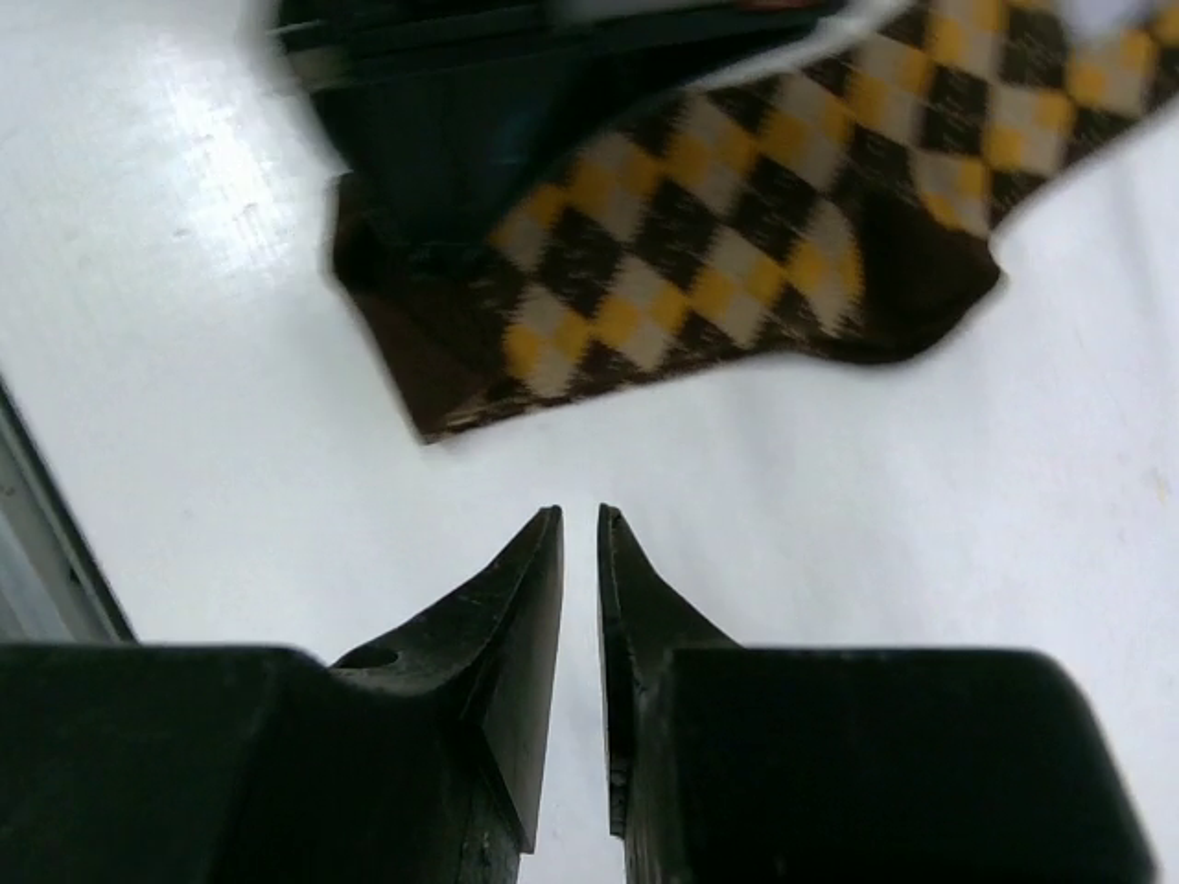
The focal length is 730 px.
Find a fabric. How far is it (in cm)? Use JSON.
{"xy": [813, 210], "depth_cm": 22.3}
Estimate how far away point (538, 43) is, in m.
0.125
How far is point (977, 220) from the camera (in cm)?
23.4
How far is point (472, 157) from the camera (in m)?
0.163
